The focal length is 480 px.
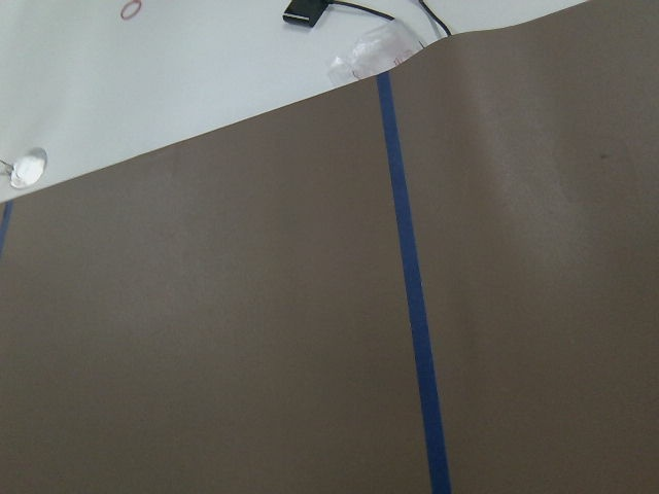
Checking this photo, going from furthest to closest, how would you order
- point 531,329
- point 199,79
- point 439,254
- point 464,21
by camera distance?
point 199,79, point 464,21, point 439,254, point 531,329

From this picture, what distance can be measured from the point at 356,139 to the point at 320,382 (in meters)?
0.172

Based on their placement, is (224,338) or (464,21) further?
(464,21)

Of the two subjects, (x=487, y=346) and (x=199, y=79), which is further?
(x=199, y=79)

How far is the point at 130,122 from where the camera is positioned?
1.916ft

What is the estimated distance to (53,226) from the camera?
438 mm

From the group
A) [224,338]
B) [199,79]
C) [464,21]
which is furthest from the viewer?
[199,79]

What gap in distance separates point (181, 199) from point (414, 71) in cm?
20.7

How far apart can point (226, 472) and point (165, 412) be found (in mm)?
64

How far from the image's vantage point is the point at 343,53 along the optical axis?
1.627ft

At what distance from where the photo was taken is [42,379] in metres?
0.380

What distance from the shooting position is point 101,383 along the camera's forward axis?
14.07 inches

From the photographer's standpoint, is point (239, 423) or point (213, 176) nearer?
point (239, 423)

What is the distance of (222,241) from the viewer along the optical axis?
0.361 m

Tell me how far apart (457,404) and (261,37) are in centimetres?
47.7

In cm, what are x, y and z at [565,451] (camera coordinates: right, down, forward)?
(11.9, 10.2, 23.9)

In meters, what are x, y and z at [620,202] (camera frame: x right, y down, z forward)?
(0.164, -0.026, 0.269)

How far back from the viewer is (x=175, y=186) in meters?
0.398

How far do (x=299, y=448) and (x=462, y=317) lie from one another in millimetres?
125

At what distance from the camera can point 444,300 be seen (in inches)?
11.29

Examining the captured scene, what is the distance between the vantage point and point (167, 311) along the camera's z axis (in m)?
0.358

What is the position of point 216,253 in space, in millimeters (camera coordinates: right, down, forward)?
(-85, 4, 359)

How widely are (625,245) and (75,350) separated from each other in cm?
39.0
